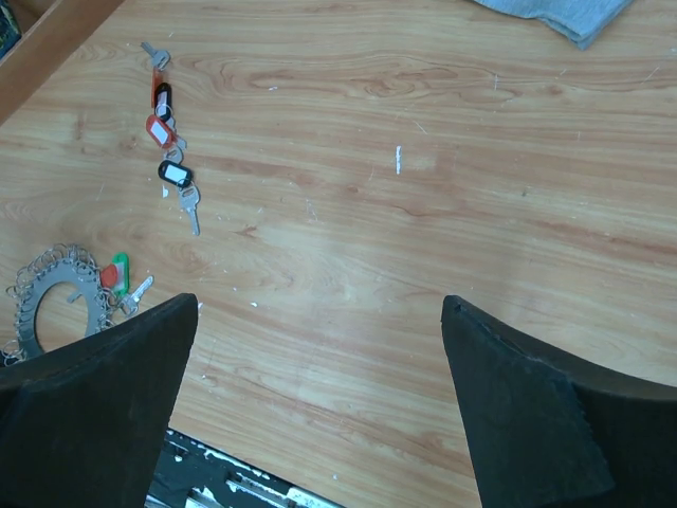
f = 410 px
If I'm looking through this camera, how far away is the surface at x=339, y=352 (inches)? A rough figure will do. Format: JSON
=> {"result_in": 14}
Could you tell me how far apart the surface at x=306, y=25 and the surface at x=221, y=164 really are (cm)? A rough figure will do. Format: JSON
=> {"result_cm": 17}
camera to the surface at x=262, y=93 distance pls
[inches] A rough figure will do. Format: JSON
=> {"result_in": 17}
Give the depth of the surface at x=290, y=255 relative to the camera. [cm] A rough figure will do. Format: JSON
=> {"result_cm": 38}
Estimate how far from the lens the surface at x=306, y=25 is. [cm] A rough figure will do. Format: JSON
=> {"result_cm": 42}
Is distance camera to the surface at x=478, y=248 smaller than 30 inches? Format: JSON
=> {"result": true}
